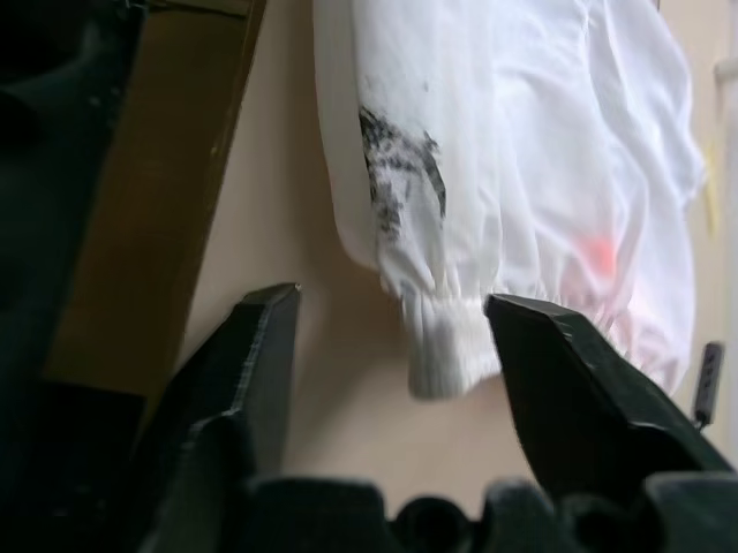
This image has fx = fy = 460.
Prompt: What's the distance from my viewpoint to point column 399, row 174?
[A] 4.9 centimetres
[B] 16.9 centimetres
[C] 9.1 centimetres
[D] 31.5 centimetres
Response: [C] 9.1 centimetres

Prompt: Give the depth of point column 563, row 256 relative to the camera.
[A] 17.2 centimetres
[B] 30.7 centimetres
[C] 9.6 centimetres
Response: [A] 17.2 centimetres

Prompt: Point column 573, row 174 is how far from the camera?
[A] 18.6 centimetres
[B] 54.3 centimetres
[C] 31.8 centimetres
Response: [A] 18.6 centimetres

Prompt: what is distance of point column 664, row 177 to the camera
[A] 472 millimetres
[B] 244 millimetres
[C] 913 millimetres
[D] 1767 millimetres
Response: [B] 244 millimetres

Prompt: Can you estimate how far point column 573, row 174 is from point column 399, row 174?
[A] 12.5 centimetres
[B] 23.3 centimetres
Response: [A] 12.5 centimetres

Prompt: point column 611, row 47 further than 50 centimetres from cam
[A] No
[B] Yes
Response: [A] No

